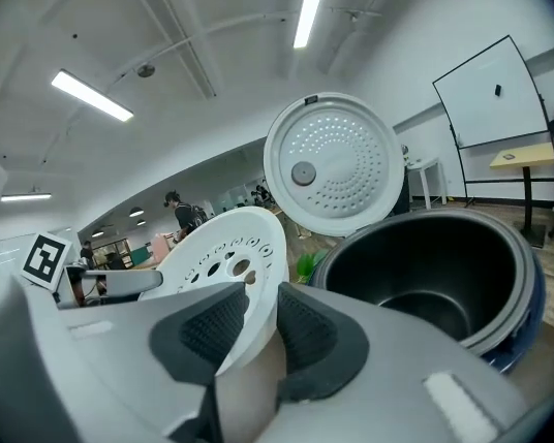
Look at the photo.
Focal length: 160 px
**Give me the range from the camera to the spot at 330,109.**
It's roughly 0.25 m from the lens.

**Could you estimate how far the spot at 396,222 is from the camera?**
Its depth is about 0.23 m.

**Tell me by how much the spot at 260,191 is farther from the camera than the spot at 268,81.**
I'd say 2.80 m.

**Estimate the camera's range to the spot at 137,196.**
2.68 m or so.

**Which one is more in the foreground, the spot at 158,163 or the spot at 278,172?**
The spot at 278,172 is closer.

